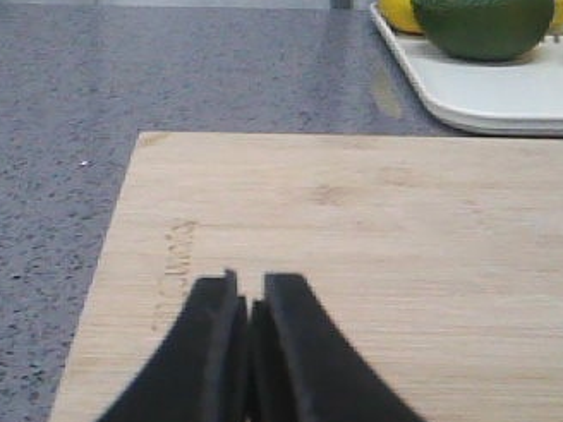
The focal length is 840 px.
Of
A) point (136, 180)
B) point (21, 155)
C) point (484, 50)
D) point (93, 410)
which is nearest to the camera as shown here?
point (93, 410)

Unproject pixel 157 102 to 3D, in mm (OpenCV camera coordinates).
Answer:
(-70, -62, 470)

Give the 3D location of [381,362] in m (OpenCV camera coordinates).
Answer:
(0.028, 0.042, 0.239)

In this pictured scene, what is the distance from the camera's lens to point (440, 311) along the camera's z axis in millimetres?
262

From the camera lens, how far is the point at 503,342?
0.250m

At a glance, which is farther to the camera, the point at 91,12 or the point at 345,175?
the point at 91,12

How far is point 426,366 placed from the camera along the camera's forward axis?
0.781 ft

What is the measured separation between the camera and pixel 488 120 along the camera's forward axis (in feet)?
1.405

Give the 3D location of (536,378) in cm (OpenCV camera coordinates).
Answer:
(6.8, 4.4, 23.5)

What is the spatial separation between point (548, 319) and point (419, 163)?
0.116 m

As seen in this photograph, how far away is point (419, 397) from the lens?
0.226 m

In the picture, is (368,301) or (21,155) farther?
(21,155)

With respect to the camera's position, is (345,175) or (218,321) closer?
(218,321)

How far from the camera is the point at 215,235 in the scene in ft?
0.978

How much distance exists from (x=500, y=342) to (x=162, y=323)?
98mm

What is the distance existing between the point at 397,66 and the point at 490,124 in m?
0.126

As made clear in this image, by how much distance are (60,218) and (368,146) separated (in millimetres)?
137

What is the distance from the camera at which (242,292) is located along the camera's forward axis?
26.7 centimetres

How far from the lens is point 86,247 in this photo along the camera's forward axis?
12.57 inches

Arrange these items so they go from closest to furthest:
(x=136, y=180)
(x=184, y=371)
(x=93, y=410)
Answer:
(x=184, y=371) < (x=93, y=410) < (x=136, y=180)

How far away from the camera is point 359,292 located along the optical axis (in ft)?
0.884

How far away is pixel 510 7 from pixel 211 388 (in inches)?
18.35

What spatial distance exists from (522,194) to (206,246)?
0.431 ft
